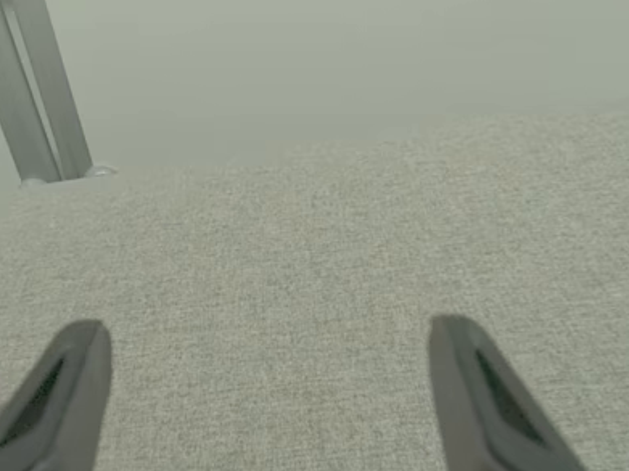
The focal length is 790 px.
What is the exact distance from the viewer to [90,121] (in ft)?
2.52

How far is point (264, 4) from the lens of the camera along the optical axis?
726 mm

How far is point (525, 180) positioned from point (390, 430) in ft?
0.58

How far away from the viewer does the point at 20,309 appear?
12.74 inches

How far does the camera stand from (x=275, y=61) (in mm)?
753

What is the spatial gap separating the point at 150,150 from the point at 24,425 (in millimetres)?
717

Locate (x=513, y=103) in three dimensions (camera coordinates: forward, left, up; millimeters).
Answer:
(794, -190, 126)

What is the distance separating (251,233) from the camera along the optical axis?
14.31 inches

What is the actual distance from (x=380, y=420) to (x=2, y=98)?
2.030 feet

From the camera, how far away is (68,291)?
334 mm

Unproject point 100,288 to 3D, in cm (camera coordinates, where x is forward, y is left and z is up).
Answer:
(33.4, 9.2, -2.3)

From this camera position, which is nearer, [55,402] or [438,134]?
[55,402]

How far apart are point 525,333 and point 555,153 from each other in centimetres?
15.8

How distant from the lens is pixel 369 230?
1.164 ft

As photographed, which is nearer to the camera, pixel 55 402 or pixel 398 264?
pixel 55 402

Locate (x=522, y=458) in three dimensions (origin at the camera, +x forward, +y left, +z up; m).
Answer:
(0.084, -0.021, -0.023)

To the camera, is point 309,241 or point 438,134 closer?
point 309,241

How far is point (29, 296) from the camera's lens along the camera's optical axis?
13.09 inches

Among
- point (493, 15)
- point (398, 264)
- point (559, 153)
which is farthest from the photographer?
point (493, 15)

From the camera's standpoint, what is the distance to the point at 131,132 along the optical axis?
30.54 inches

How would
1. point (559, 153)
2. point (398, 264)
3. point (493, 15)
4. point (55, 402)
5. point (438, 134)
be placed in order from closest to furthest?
point (55, 402), point (398, 264), point (559, 153), point (438, 134), point (493, 15)

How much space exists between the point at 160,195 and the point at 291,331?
0.503ft

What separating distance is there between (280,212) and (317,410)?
5.59 inches
